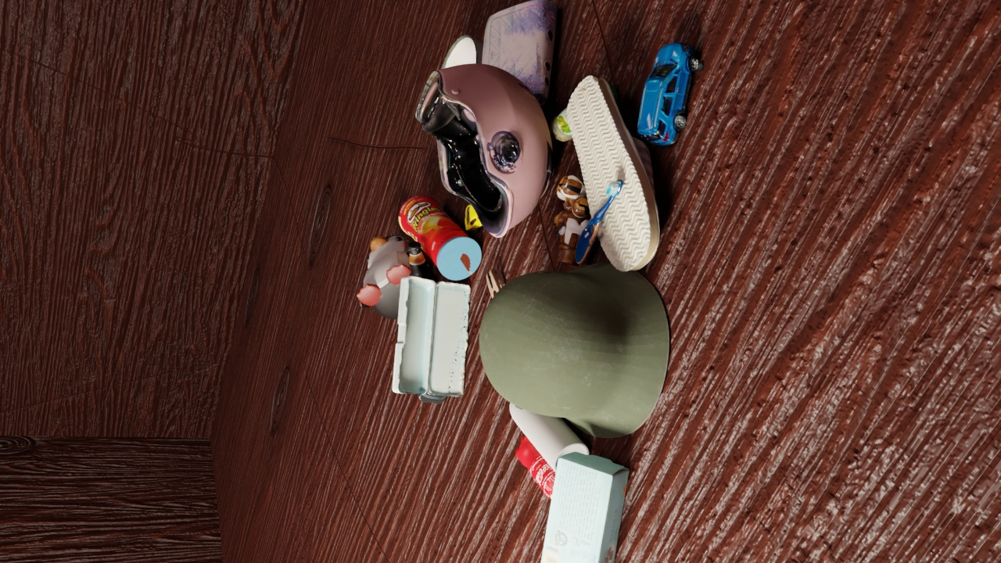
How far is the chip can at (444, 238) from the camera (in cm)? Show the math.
Edges: (403, 203), (474, 273)
Actual span across the line of sight ≈ 18.2 cm
Span in the image = sqrt((474 - 403)^2 + (273 - 203)^2) = 100 px
Focal length ≈ 720 px
Distance from the camera = focal length * actual span / span in the image = 720 * 18.2 / 100 = 131.0 cm
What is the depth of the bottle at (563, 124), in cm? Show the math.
Edges: (553, 136), (613, 85)
Actual span across the line of sight ≈ 10.9 cm
Span in the image = sqrt((613 - 553)^2 + (136 - 85)^2) = 79 px
Distance from the camera = focal length * actual span / span in the image = 720 * 10.9 / 79 = 99.3 cm
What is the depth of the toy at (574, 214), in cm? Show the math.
Edges: (574, 175), (568, 265)
Actual span across the line of sight ≈ 12.1 cm
Span in the image = sqrt((574 - 568)^2 + (265 - 175)^2) = 90 px
Distance from the camera = focal length * actual span / span in the image = 720 * 12.1 / 90 = 96.8 cm
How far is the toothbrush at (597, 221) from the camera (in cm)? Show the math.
Edges: (619, 179), (575, 261)
Actual span across the line of sight ≈ 11.4 cm
Span in the image = sqrt((619 - 575)^2 + (261 - 179)^2) = 93 px
Distance from the camera = focal length * actual span / span in the image = 720 * 11.4 / 93 = 88.3 cm
